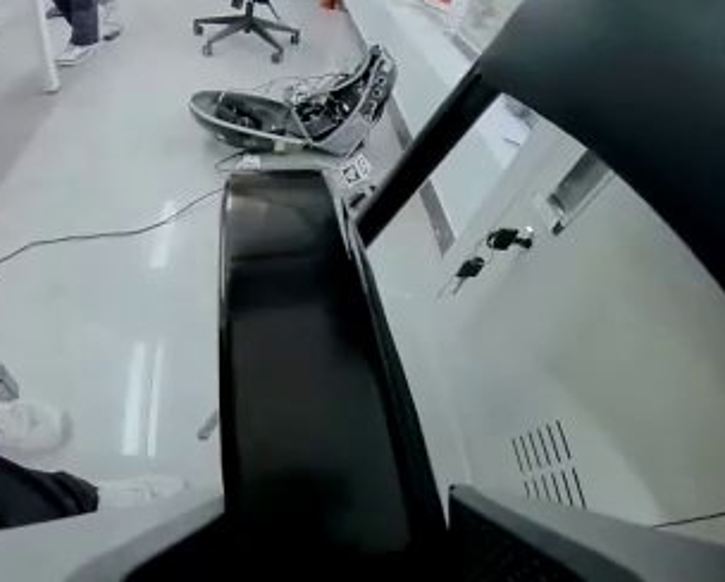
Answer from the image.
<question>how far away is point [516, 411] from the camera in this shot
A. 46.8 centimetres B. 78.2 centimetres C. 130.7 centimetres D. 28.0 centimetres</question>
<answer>D.</answer>
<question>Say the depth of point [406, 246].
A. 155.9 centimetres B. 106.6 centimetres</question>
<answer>B.</answer>
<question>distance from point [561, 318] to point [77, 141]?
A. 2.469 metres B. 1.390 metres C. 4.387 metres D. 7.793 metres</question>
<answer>B.</answer>
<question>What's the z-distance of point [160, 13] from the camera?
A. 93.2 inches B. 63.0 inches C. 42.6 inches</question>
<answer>B.</answer>
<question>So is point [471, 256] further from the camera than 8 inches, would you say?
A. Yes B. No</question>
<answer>A.</answer>
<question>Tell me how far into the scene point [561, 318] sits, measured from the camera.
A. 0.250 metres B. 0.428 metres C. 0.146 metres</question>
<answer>A.</answer>
